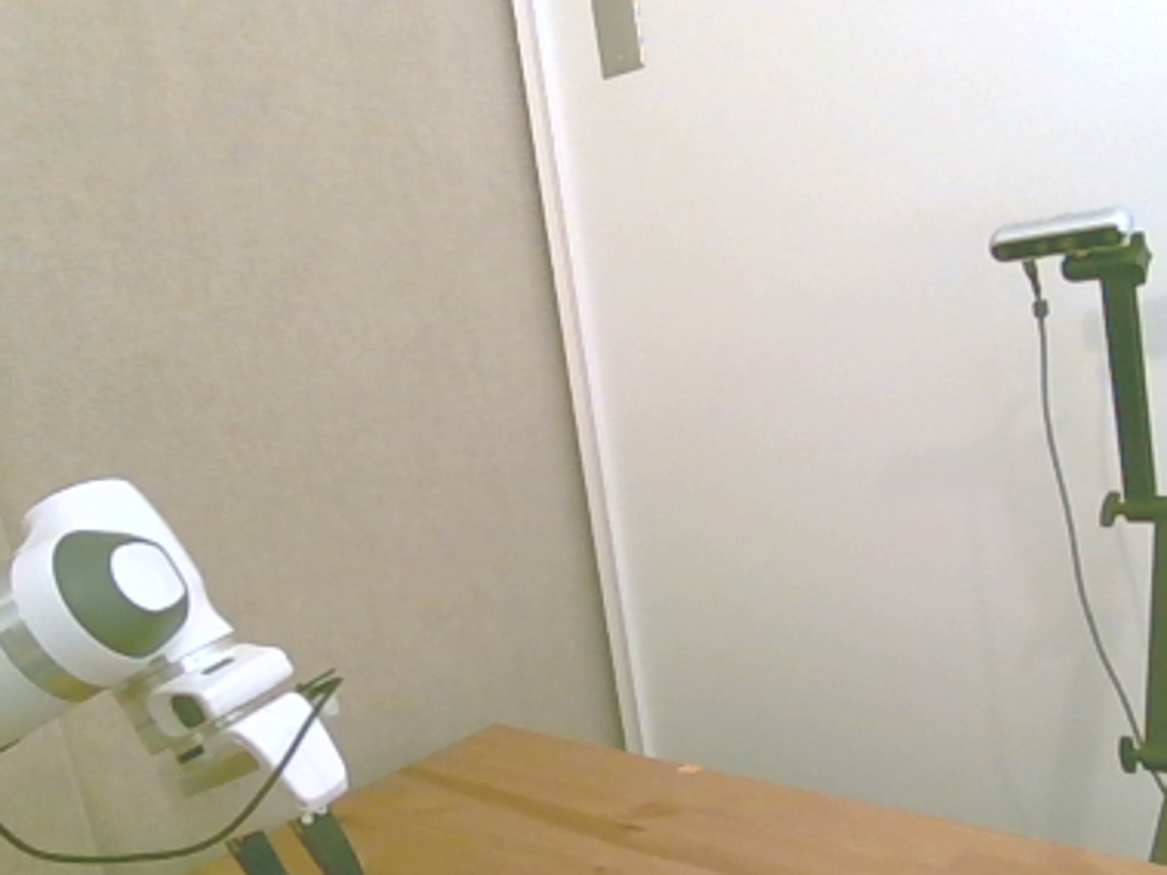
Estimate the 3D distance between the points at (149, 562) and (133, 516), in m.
0.063
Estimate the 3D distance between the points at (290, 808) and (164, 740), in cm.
9.7
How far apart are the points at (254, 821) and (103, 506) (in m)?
0.225
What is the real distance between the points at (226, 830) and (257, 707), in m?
0.134
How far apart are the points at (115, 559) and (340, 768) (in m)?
0.183
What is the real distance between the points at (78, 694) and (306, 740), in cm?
13.2
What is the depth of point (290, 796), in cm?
76.0
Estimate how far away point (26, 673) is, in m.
0.687
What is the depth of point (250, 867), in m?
0.865
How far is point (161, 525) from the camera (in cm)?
80.1
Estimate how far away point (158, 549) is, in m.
0.752
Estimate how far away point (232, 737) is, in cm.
75.9
